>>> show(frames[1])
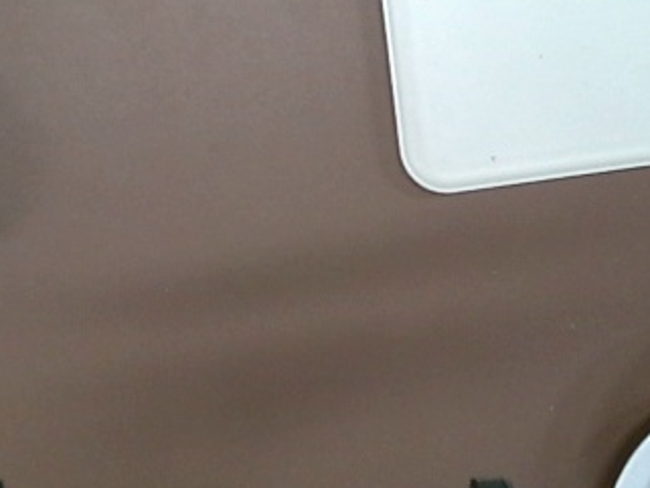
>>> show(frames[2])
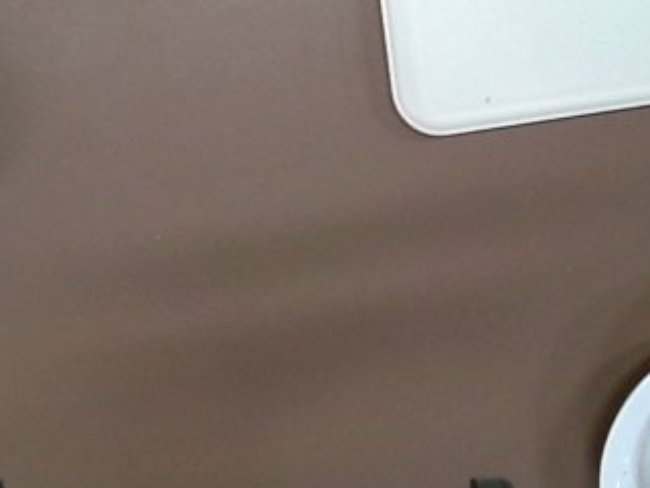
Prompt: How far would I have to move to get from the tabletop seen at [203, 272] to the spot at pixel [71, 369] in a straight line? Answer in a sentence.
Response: I'd say 12.2 centimetres.

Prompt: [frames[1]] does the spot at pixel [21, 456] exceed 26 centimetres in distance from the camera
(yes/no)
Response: yes

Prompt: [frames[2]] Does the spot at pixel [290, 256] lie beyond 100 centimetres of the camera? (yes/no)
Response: no

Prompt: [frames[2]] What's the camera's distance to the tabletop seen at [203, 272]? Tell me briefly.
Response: Approximately 56.5 centimetres.

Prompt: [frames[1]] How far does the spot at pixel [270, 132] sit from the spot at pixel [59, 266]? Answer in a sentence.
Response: I get 17.9 centimetres.

